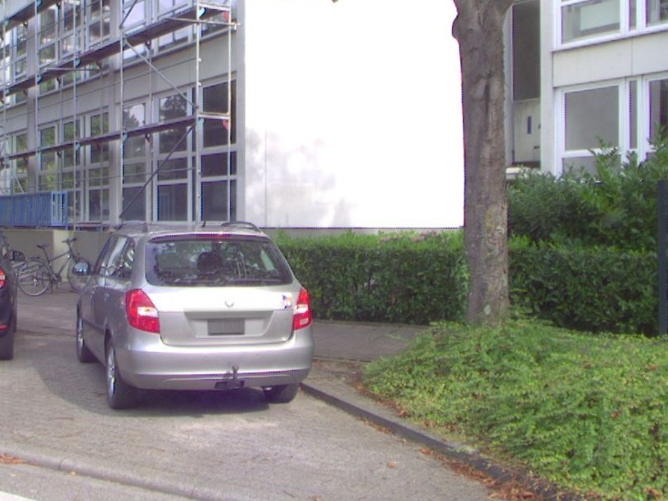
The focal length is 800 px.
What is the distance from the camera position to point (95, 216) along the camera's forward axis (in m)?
20.9

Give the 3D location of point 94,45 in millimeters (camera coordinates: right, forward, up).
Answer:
(-6268, 20272, 5201)

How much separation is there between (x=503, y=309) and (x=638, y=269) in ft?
14.4

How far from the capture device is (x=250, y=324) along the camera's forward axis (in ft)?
20.3

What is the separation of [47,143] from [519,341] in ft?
65.4

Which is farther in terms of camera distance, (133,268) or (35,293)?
(35,293)

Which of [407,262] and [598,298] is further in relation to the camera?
[407,262]

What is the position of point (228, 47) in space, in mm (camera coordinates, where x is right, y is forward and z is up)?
(-2068, 15578, 3849)

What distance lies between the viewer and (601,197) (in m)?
11.7

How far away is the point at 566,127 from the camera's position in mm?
18584

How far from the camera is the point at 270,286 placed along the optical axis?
6.18m

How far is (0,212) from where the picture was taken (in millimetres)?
21258

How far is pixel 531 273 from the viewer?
1118cm

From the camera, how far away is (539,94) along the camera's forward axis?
23.1 meters

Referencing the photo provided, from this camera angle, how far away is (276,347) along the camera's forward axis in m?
6.15

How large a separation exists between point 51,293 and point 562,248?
32.2 ft

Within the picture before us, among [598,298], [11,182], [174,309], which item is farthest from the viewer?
[11,182]

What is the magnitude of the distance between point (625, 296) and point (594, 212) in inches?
59.3

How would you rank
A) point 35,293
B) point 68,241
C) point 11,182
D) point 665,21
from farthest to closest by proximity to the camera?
point 11,182
point 665,21
point 68,241
point 35,293

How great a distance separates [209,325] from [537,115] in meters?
15.3

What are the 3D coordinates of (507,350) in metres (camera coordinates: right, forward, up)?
(1.33, 6.82, -0.75)

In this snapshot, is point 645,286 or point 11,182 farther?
point 11,182

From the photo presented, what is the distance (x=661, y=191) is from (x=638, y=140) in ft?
32.3
